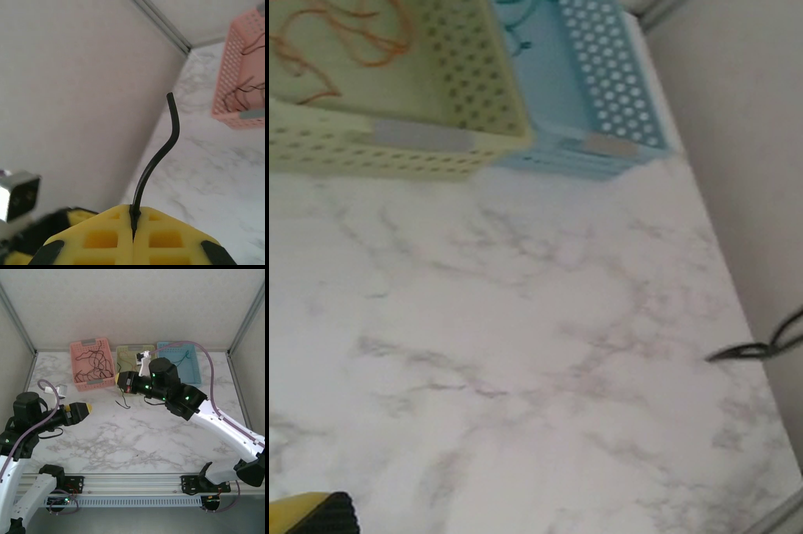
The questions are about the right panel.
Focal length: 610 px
Lining my fingers up with the yellow-green basket @ (355, 131) takes a sideways move of 14.3cm to the left.
The forward distance from the fingertips along the gripper's pointing direction to the yellow-green basket @ (355, 131) is 30.2cm.
